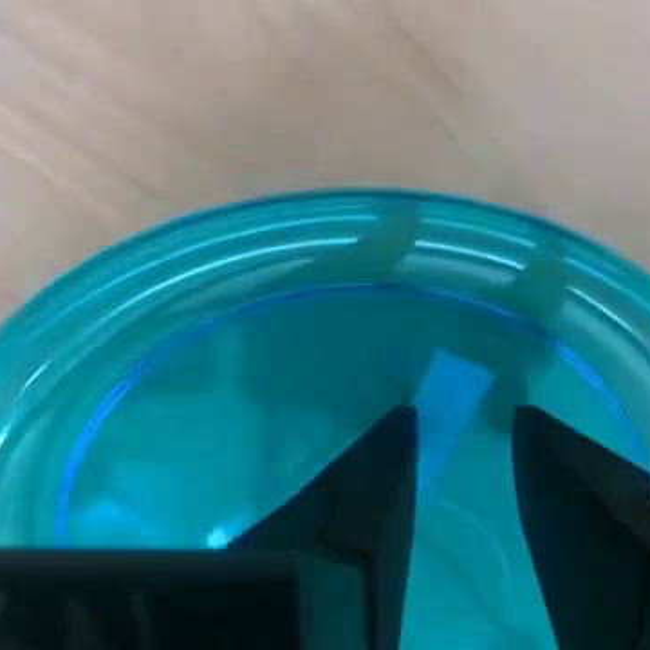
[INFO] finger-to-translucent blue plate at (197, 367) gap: 4.9 centimeters
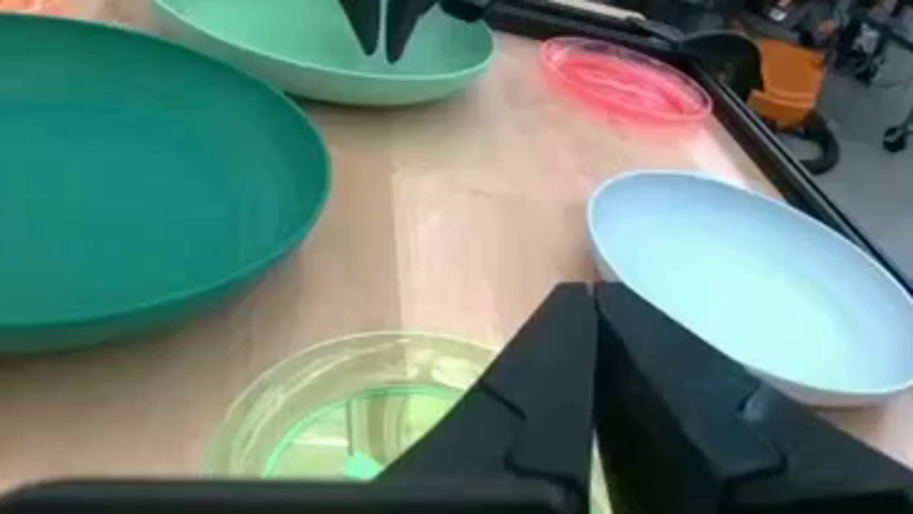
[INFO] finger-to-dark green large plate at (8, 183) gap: 29.6 centimeters
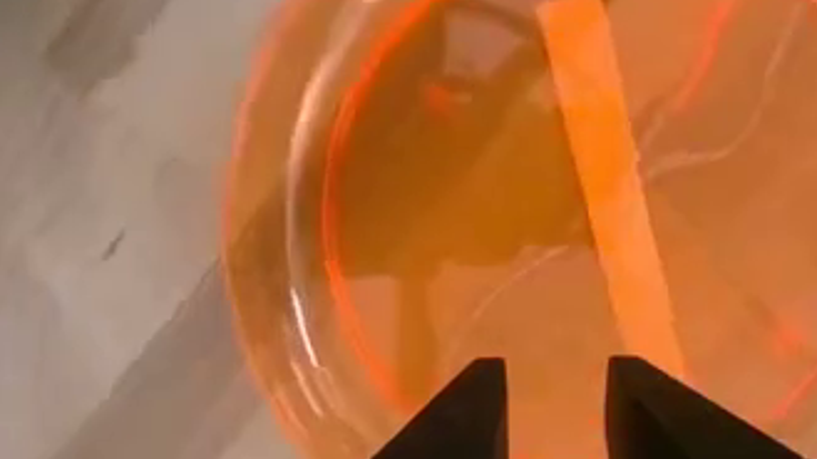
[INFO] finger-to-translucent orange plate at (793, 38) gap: 10.0 centimeters
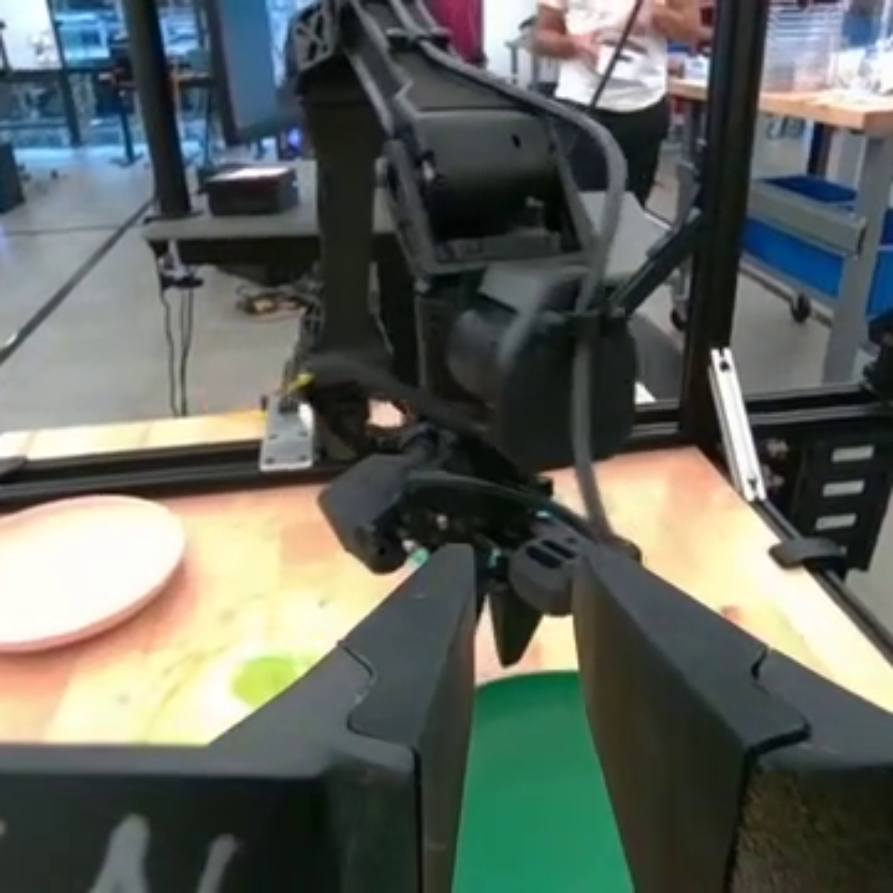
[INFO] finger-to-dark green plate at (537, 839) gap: 37.7 centimeters
